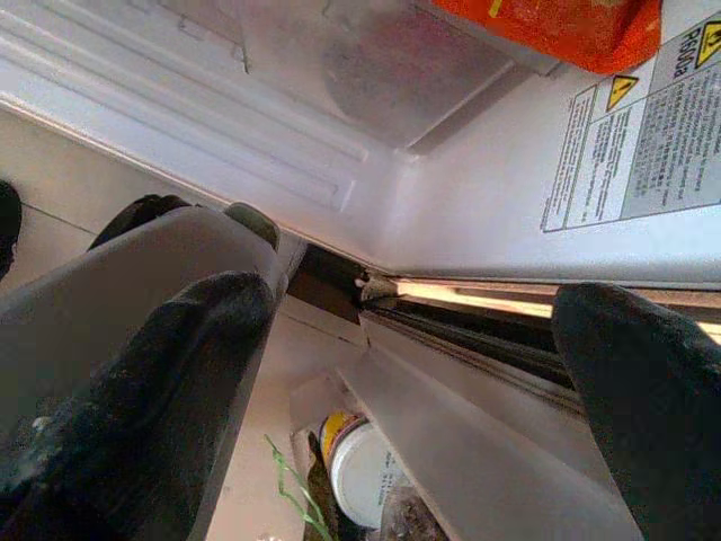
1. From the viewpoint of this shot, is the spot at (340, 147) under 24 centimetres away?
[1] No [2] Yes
1
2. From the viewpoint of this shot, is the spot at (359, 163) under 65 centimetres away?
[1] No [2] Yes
2
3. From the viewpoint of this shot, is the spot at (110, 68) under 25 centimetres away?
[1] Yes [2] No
2
